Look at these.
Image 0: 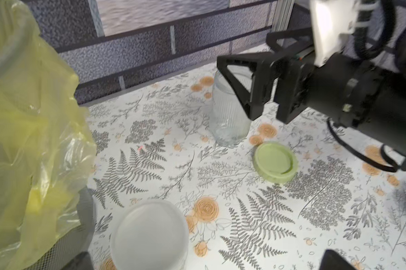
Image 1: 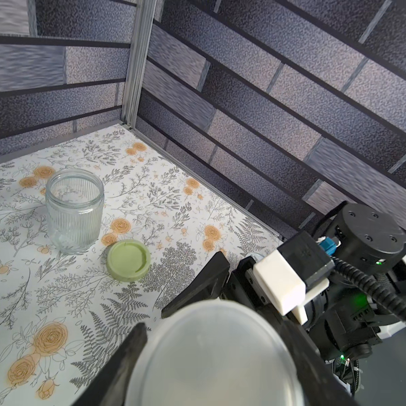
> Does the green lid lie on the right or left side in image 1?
Left
